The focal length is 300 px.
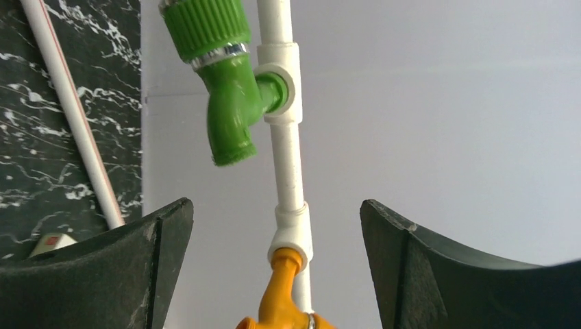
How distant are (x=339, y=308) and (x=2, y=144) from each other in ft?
2.12

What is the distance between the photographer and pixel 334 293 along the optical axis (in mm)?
653

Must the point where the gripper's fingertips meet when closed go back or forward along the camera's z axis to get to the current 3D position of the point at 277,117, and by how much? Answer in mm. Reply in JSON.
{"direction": "forward", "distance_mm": 95}

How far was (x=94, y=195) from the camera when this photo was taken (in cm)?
53.1

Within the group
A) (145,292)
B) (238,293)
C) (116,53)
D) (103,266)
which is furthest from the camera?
(238,293)

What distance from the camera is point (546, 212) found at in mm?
602

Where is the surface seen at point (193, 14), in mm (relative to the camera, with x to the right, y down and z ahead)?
(-42, -67, 128)

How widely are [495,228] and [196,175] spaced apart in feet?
2.16

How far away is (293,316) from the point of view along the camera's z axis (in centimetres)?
21.5

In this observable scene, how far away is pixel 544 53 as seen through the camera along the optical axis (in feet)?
1.98

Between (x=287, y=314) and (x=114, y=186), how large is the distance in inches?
20.13

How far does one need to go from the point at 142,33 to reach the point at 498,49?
0.79 meters

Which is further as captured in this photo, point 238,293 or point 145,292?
point 238,293

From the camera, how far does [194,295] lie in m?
0.68

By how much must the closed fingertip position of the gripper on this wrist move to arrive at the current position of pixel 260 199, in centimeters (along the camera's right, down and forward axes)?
(-6.2, 5.5, 52.0)

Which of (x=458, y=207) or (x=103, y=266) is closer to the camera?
(x=103, y=266)

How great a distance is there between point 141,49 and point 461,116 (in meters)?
0.73

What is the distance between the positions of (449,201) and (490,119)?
0.631 feet

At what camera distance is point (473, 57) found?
0.62m

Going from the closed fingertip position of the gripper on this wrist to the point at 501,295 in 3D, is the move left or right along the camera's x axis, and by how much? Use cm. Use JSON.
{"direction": "right", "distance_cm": 4.6}

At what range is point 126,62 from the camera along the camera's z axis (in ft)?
2.07

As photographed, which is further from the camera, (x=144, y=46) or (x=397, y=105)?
(x=144, y=46)

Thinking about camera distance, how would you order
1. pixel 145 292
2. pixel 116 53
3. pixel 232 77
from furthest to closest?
pixel 116 53, pixel 232 77, pixel 145 292

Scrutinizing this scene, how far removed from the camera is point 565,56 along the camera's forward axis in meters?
0.60

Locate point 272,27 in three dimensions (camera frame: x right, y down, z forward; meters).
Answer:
(-0.014, -0.105, 0.222)

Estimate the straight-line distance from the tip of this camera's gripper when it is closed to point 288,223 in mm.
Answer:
136

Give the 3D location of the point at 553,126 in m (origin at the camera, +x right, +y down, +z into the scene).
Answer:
(0.537, -0.084, 0.601)
